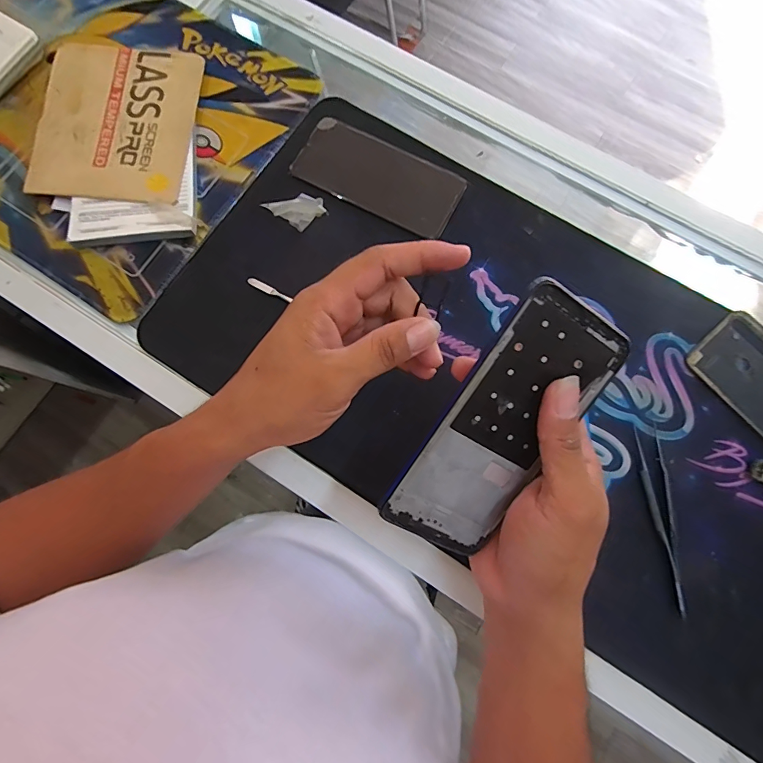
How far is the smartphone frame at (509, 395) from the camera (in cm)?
23.6
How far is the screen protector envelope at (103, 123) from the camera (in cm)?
39.2
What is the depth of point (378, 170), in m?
0.39
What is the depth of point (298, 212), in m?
0.35
